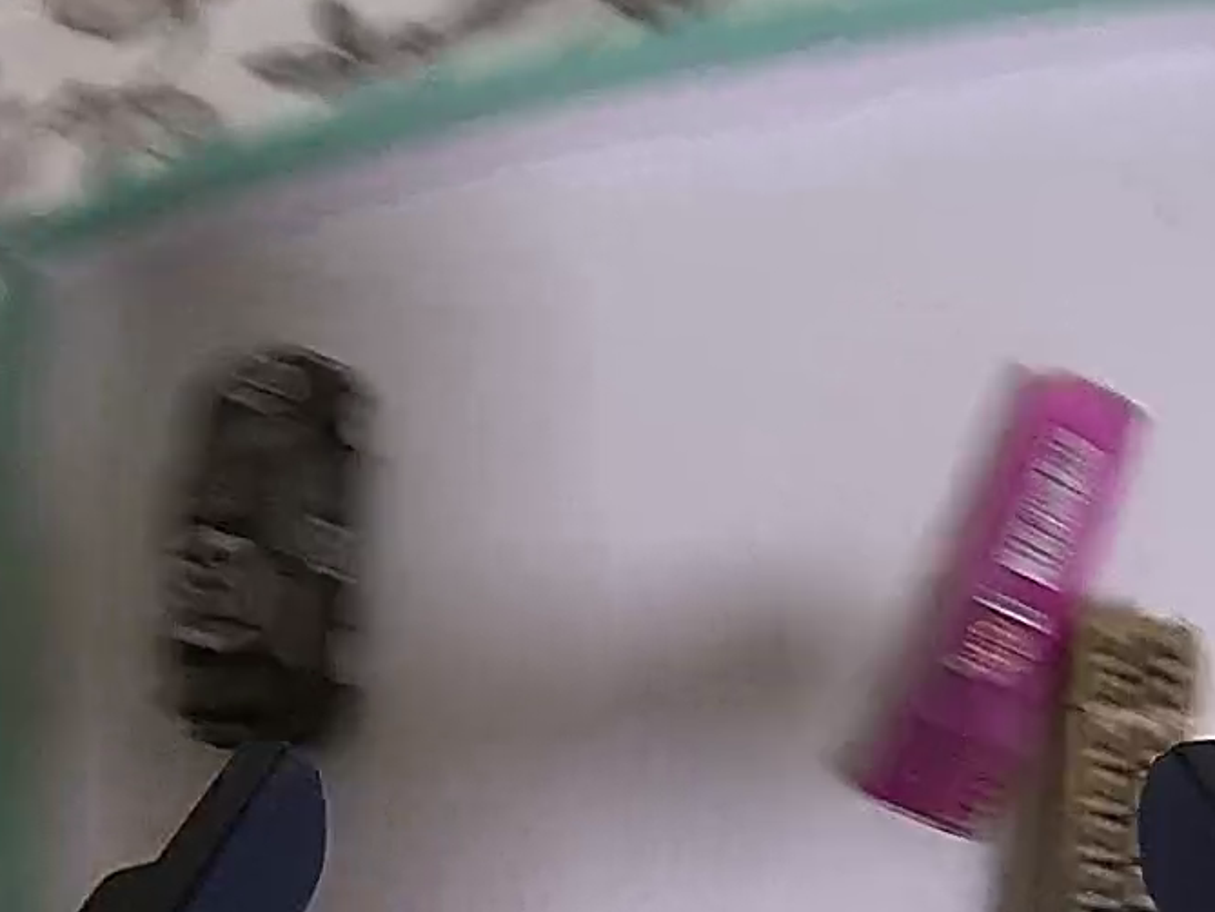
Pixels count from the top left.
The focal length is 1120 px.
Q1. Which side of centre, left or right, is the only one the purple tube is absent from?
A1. Left.

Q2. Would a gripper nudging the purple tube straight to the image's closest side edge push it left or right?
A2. Right.

